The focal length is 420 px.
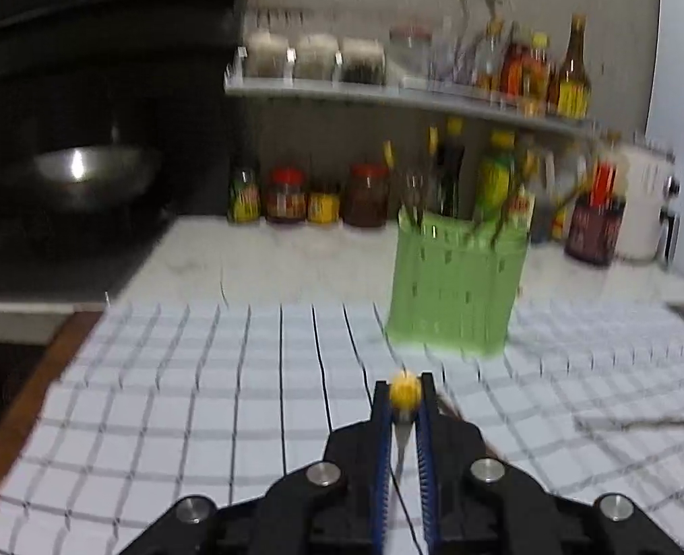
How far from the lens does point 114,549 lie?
19.0 cm

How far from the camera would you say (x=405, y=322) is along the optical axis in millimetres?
449

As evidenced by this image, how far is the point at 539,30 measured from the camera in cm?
78.1

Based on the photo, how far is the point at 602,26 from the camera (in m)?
0.776

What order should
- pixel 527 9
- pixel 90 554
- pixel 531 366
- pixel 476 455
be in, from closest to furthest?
pixel 476 455
pixel 90 554
pixel 531 366
pixel 527 9

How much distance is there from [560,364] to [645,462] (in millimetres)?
162

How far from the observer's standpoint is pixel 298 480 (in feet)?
0.255

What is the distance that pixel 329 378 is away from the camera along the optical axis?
381mm

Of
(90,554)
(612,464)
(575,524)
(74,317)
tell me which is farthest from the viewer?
(74,317)

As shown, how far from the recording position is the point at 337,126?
0.836 metres

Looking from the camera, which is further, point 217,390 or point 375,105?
point 375,105

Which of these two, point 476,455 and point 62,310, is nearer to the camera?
point 476,455

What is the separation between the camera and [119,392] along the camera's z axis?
331 mm

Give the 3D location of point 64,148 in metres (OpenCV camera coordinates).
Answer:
(-0.626, -0.286, 0.740)

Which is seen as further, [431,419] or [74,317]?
[74,317]

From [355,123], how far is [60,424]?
0.761m

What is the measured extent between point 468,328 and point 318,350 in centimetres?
16.3

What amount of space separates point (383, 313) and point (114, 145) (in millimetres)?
674

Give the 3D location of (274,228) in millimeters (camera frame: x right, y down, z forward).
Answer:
(-136, -97, 822)

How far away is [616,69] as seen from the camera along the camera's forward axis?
82.7 centimetres

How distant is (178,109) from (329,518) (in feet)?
2.819

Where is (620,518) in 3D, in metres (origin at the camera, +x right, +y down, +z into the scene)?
(0.050, 0.045, 0.054)

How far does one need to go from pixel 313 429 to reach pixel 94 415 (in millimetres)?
195
